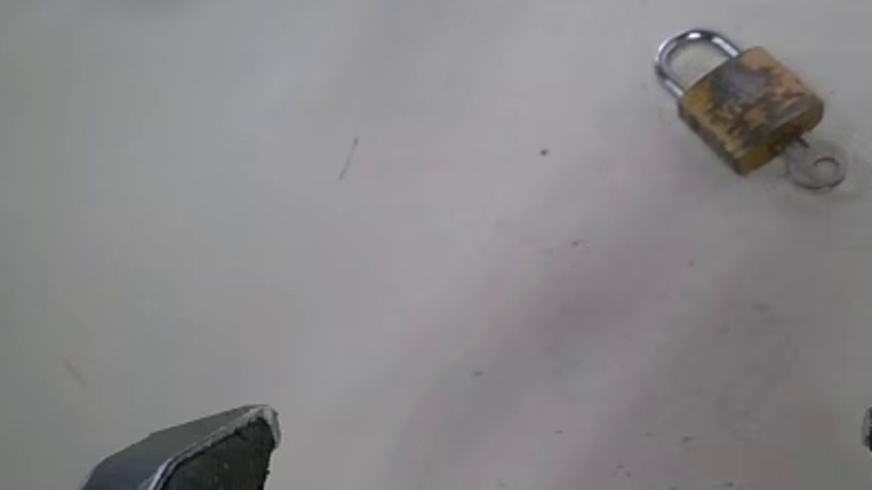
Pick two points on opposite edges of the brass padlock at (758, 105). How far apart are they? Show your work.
Physical span ≈ 2.2 cm
Edge pixels: (713, 151), (791, 73)
Span in pixels = √((791 − 713)² + (151 − 73)²) = 110 px
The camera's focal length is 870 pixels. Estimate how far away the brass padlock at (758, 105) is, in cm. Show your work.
Distance = focal length × physical span ÷ span in pixels = 870 × 2.2 ÷ 110 = 17.4 cm
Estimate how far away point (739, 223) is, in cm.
17.2
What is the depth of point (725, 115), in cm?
17.8
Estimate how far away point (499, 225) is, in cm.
18.9
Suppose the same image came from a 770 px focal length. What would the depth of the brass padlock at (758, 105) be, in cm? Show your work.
Distance = focal length × physical span ÷ span in pixels = 770 × 2.2 ÷ 110 = 15.4 cm
